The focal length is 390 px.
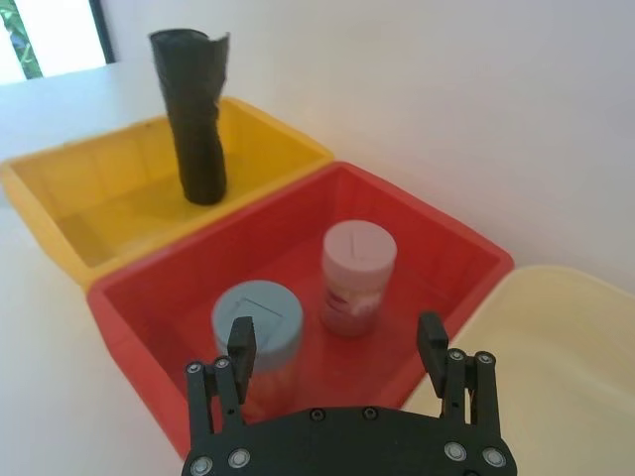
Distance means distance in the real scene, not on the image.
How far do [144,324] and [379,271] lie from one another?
172 millimetres

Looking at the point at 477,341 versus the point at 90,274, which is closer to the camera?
the point at 90,274

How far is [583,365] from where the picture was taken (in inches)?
11.76

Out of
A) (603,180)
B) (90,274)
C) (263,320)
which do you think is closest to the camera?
(263,320)

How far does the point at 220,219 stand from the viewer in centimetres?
30.0

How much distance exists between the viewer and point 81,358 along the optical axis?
28.1 cm

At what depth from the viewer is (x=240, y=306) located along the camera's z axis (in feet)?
0.73

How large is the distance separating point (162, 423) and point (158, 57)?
272mm

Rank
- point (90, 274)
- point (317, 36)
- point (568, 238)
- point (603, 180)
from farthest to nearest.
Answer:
point (317, 36)
point (568, 238)
point (603, 180)
point (90, 274)

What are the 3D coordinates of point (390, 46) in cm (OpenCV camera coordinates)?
(6.9, -18.2, 37.1)

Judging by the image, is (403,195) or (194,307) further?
(403,195)

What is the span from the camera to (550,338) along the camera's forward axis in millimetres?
307

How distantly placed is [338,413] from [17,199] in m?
0.31

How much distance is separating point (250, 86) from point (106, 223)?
27.4 centimetres

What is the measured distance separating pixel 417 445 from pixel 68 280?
333 millimetres

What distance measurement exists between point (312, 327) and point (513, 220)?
21.4cm

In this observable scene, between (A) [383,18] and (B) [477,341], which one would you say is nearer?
(B) [477,341]

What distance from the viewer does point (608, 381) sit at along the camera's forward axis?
291mm

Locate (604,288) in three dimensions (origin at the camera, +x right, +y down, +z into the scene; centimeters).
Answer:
(20.0, 3.6, 27.0)

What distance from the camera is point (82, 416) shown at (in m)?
0.25

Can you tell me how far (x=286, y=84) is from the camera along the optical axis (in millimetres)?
490

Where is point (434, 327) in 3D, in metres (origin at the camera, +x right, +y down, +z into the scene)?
(0.047, 0.037, 0.158)

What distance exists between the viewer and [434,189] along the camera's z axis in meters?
0.41
